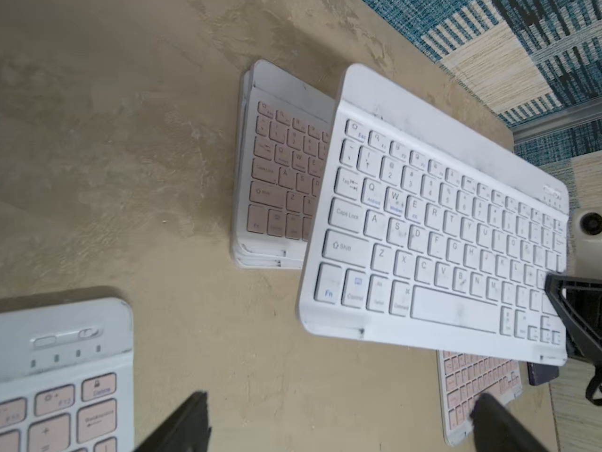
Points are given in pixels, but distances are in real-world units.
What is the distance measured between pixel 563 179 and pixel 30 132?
32.48 inches

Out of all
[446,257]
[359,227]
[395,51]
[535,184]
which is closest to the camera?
[359,227]

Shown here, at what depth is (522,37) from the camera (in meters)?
0.441

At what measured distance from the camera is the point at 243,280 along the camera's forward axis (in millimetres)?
233

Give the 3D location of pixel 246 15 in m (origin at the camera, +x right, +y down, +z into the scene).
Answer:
(-0.043, -0.161, 0.255)

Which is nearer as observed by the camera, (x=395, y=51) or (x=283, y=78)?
(x=283, y=78)

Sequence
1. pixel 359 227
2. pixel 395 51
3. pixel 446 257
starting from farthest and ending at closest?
pixel 395 51 → pixel 446 257 → pixel 359 227

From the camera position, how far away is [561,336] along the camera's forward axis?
23.7 cm

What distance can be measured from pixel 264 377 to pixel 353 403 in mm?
95

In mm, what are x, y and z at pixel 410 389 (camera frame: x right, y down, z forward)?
(115, 158, 325)

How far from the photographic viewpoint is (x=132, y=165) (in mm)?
201

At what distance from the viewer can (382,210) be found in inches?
6.80

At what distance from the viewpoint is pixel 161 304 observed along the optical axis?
20.4 centimetres

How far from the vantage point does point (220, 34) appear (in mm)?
240

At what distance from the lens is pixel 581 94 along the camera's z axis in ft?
1.793

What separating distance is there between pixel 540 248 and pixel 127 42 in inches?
12.89

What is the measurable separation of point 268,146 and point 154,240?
97mm

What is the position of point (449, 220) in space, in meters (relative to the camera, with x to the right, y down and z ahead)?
(0.097, -0.004, 0.195)

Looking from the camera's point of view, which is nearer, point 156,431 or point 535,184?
point 156,431

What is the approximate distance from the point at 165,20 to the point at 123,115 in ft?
0.233

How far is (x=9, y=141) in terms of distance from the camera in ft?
0.568

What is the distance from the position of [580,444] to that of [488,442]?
754 mm

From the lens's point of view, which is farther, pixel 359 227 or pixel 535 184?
pixel 535 184
